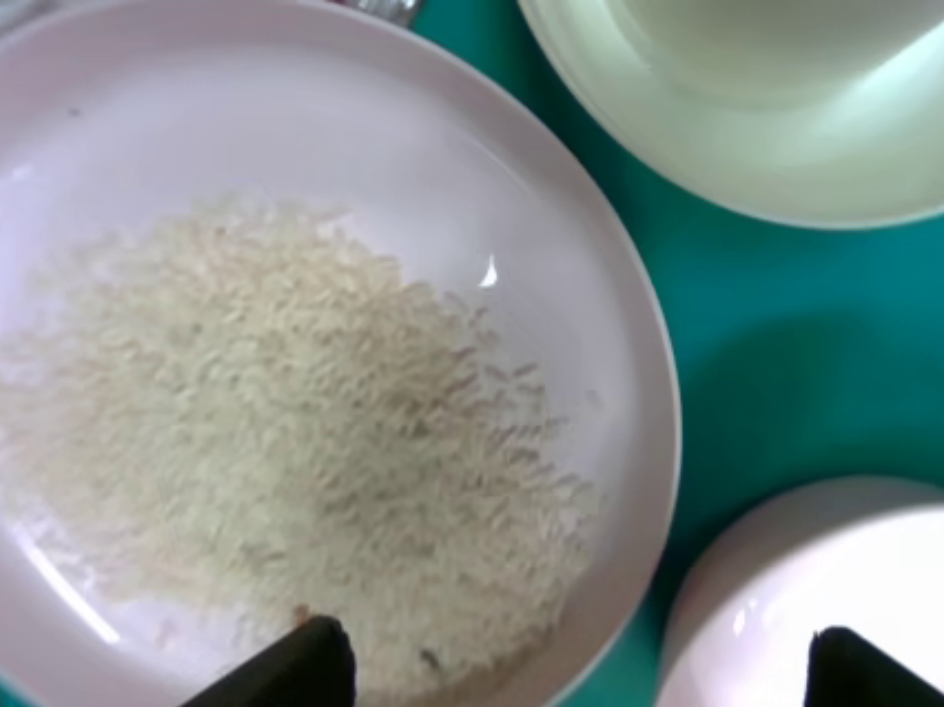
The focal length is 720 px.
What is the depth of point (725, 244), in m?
0.173
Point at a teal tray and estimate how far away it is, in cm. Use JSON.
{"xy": [843, 333], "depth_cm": 17.9}
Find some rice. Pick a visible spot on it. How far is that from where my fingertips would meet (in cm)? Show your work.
Where the fingertips would meet: at (575, 656), depth ~ 9.5 cm
Rice: at (262, 419), depth ~ 16.9 cm
Ahead = object depth - fingertip depth = 16.9 - 9.5 = 7.4 cm
Right of the fingertips ~ -7.5 cm
Down from the fingertips ~ -2.9 cm
Total distance = sqrt(ahead**2 + right**2 + down**2) = sqrt(7.4**2 + (-7.5)**2 + (-2.9)**2) = 10.9 cm
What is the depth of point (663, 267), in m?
0.175
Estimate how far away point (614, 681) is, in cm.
20.6
